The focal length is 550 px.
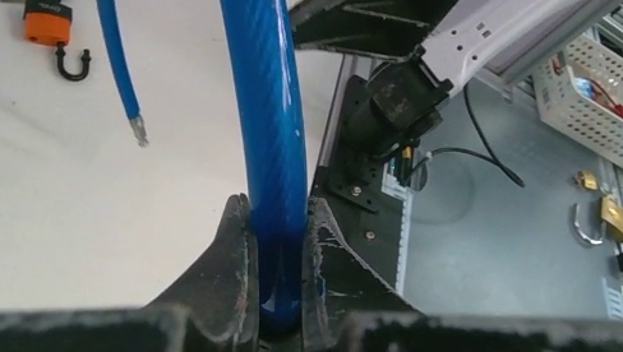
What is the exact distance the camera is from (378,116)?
62.0cm

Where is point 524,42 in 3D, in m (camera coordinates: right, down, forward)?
(0.345, -0.218, 0.892)

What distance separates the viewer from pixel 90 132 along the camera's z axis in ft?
1.720

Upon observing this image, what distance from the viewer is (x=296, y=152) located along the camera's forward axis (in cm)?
10.7

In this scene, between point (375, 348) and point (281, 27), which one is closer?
point (375, 348)

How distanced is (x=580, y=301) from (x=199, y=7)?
25.20 inches

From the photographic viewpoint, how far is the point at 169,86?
0.598m

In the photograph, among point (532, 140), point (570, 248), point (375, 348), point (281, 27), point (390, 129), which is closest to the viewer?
point (375, 348)

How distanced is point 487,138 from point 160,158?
514 millimetres

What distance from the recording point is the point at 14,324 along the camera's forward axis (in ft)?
0.113

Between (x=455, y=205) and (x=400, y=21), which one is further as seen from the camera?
(x=455, y=205)

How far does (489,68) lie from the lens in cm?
94.5

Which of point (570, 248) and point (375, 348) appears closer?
point (375, 348)

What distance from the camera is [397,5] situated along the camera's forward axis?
0.238 m

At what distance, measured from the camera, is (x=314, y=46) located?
9.45 inches

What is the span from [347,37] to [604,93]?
0.966 metres

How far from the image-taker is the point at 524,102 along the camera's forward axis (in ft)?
3.116

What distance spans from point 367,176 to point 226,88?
197 mm

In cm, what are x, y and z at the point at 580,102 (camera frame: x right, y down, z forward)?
(43.6, -12.1, 90.0)

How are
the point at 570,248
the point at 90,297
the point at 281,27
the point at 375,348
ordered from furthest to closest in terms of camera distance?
the point at 570,248, the point at 90,297, the point at 281,27, the point at 375,348

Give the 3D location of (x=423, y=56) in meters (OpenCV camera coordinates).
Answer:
(0.116, -0.125, 0.571)

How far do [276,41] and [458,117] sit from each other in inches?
30.33

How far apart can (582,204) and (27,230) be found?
31.14 inches
